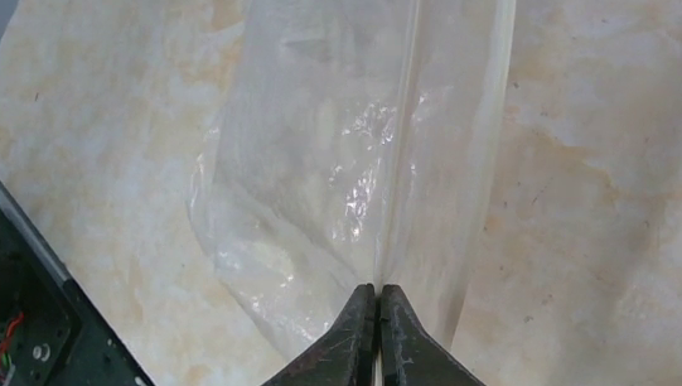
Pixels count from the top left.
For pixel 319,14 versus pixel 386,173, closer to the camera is pixel 386,173.
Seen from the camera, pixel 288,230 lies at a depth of 33.9 cm.
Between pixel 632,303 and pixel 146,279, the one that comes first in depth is pixel 632,303.
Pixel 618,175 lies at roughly 23.1 cm from the camera.
